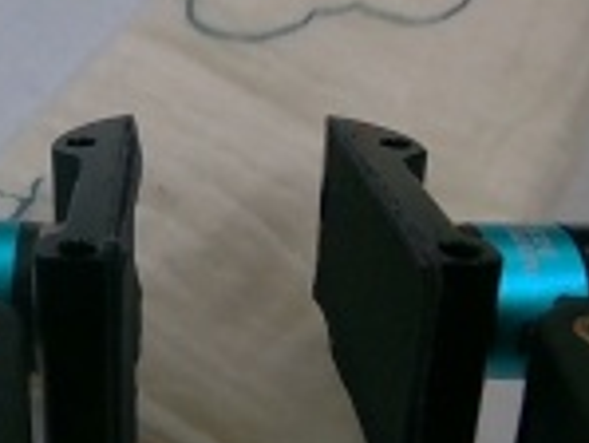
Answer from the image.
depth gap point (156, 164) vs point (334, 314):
3.0 cm
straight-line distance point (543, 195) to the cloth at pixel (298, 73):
4.1 cm
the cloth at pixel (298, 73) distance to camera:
13.4 cm
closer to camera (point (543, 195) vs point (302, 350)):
Point (302, 350)
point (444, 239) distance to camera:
7.9 cm
